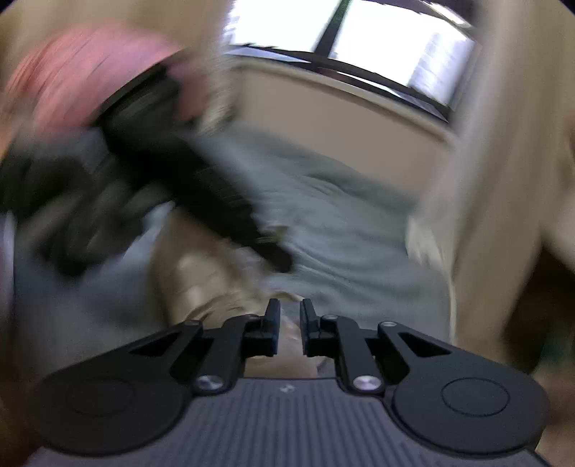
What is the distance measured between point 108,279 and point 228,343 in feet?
0.766

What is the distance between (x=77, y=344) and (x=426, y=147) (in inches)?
32.20

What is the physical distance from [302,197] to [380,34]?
0.663 m

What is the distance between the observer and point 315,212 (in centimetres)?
54.2

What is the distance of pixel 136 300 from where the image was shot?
0.232m

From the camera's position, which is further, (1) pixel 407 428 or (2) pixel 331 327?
(2) pixel 331 327

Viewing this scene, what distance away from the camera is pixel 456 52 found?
0.546 m

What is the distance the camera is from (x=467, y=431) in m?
0.032

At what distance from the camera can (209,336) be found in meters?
0.081

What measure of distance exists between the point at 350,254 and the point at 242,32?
1087 millimetres

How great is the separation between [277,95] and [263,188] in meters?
0.473

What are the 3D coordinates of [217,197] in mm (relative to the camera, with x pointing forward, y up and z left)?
(145, 25, 39)

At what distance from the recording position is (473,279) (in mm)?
415

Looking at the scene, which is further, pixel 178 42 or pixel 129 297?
pixel 178 42

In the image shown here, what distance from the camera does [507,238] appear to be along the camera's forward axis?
0.356 metres

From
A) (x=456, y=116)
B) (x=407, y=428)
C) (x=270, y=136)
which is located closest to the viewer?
(x=407, y=428)

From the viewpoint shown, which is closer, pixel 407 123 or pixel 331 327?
pixel 331 327

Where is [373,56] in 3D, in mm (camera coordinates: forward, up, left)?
(693, 610, -282)

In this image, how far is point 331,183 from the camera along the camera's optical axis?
2.478ft

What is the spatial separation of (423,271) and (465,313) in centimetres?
12.1

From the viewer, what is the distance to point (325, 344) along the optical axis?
0.090m

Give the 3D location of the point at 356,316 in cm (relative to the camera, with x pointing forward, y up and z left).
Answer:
(33.4, -9.7, -9.0)

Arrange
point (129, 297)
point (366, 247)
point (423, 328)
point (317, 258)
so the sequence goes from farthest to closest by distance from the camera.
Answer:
point (366, 247) > point (317, 258) > point (423, 328) > point (129, 297)
